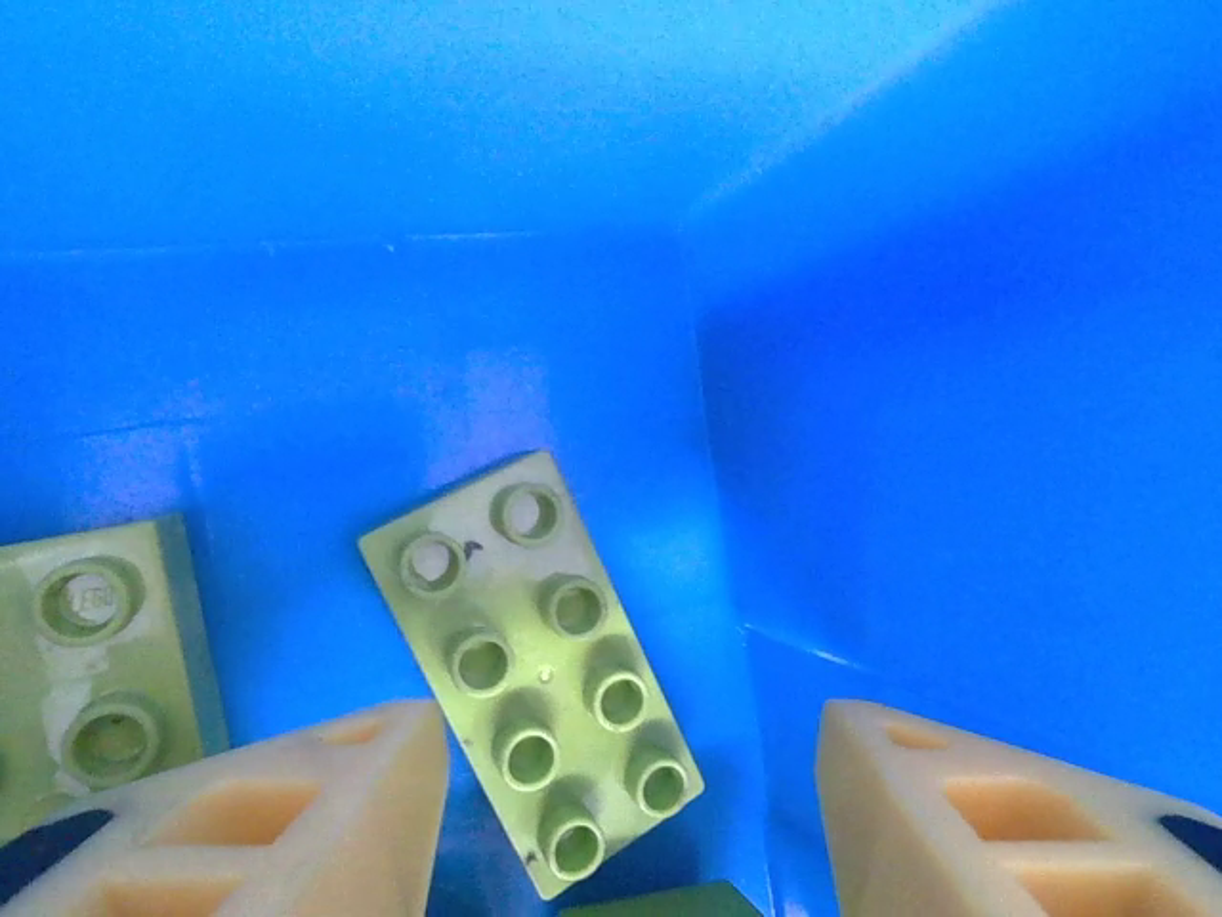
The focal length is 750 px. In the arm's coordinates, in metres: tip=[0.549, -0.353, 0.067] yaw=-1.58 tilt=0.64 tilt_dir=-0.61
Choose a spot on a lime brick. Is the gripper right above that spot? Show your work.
Lime brick: pixel (535, 667)
Spot straight below the gripper: (573, 699)
Gap right in the image ≈ -0.006 m
Gap up in the image ≈ 0.006 m
Image right, in the arm's axes = (cos(yaw), sin(yaw)) = (cos(-1.58), sin(-1.58)) = (-0.009, -1.000)
Image up, in the arm's axes = (-sin(yaw), cos(yaw)) = (1.000, -0.009)
Move = gap right · image right + gap up · image up = -0.006 · (-0.009, -1.000) + 0.006 · (1.000, -0.009) = (0.006, 0.006) m
New position = tip + move = (0.549, -0.353) + (0.006, 0.006) = (0.555, -0.347) m
Length of the move = √(0.006² + 0.006²) = 0.008 m
Lined up (within 0.02 m)? 0.008 < 0.02, so yes
